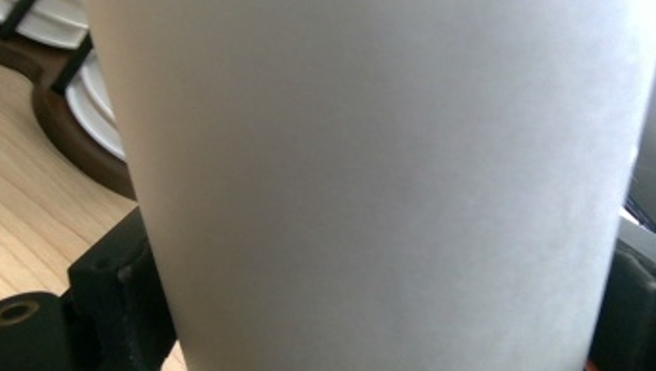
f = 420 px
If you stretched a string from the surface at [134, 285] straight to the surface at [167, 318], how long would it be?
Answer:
Approx. 1.2 cm
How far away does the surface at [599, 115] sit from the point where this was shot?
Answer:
Approx. 4.5 cm
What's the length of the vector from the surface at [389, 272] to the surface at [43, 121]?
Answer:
Approx. 21.8 cm
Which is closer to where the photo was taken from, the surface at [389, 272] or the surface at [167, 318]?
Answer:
The surface at [389, 272]
